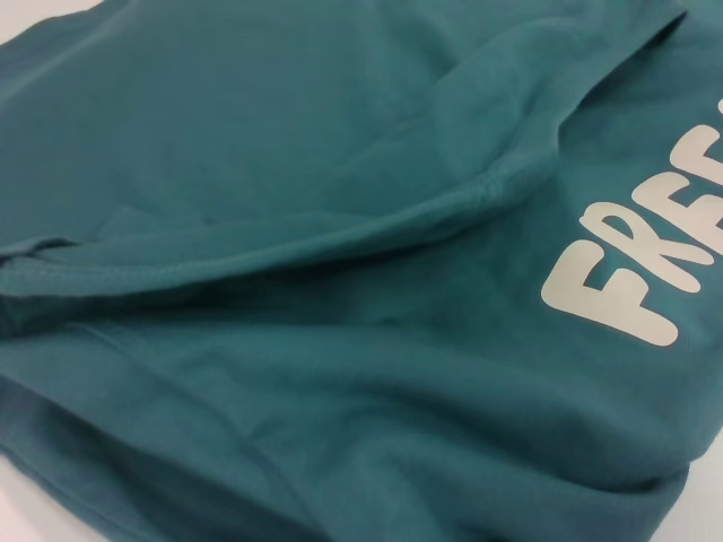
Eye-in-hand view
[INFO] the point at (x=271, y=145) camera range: 0.325 m
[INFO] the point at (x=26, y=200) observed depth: 0.298 m
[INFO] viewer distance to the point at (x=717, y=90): 0.355 m
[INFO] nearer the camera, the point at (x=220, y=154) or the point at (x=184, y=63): the point at (x=220, y=154)
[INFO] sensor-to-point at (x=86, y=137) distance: 0.328 m
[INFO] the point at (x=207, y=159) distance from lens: 0.317 m
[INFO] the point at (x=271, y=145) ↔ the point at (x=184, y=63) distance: 0.084 m
